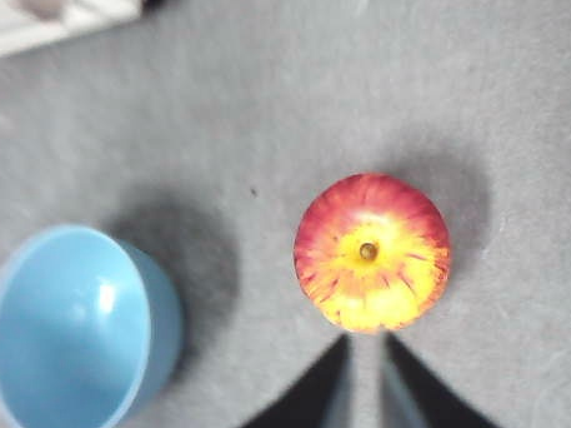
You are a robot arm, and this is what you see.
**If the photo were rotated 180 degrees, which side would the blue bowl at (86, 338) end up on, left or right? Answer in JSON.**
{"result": "right"}

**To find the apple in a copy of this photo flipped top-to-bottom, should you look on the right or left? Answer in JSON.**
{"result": "right"}

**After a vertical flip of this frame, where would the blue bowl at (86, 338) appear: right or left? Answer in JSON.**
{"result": "left"}

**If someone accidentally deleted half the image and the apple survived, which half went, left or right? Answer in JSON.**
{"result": "left"}

